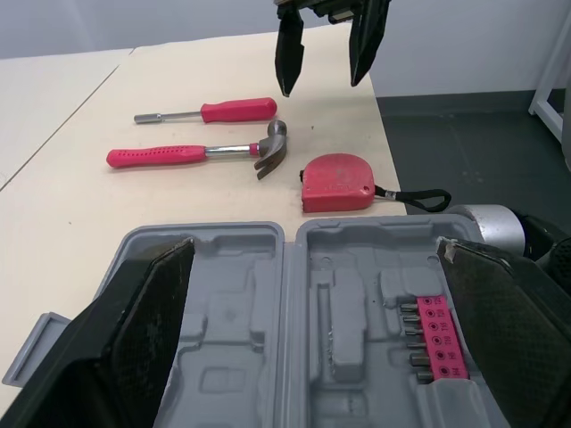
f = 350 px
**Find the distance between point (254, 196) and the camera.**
12.0 in

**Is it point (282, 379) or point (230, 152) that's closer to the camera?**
point (282, 379)

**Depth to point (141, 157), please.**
13.7 in

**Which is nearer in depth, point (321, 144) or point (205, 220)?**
point (205, 220)

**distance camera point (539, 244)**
11.2 in

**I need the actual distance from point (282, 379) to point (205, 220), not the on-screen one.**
5.9 in

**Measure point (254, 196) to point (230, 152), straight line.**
2.6 in

